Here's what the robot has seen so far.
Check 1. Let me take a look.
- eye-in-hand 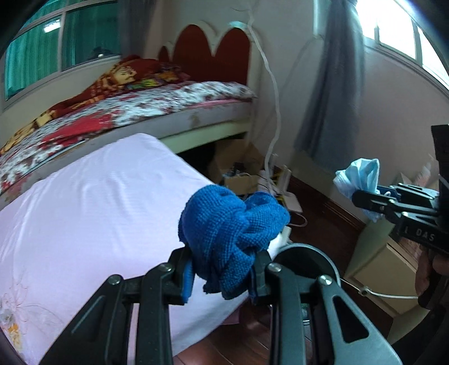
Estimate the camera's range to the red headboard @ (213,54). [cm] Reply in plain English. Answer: Depth: 92.5 centimetres.
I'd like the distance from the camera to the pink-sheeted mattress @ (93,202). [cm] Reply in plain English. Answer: Around 27.0 centimetres.
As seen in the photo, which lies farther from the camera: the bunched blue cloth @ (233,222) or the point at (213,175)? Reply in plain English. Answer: The point at (213,175), by depth.
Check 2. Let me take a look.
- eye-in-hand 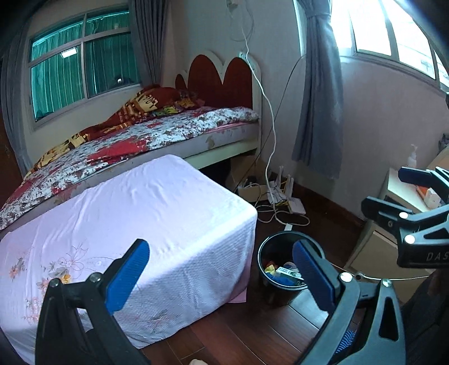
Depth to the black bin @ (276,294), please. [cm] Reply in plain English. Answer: Roughly 48.6 centimetres from the viewpoint.
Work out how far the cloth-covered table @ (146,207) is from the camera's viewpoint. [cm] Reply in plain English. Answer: About 45.2 centimetres from the camera.
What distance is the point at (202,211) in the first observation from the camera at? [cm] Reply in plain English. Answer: The camera is 8.7 centimetres from the point at (202,211) in the first observation.
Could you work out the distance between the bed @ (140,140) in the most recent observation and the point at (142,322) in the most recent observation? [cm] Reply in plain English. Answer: Close to 76.7 centimetres.
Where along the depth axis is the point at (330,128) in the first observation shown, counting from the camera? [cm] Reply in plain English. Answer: Roughly 56.7 centimetres from the viewpoint.
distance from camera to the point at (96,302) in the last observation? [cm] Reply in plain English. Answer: Roughly 4.9 centimetres.
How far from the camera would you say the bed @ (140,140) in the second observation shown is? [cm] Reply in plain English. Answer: The bed @ (140,140) in the second observation shown sits about 75.9 centimetres away.
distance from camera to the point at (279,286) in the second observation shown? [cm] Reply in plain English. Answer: 41.7 centimetres from the camera.
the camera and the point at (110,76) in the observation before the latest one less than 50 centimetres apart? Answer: nope
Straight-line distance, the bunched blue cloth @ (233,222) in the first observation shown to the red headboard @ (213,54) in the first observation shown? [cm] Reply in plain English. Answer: Straight line: 130.4 centimetres.
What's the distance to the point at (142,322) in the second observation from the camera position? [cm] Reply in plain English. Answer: Looks like 31.5 centimetres.
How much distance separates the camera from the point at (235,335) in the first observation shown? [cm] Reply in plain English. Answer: 42.5 centimetres from the camera.
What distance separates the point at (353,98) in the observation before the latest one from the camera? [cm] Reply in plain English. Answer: Its depth is about 42.9 centimetres.
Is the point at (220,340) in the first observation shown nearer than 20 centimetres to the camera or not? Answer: nope
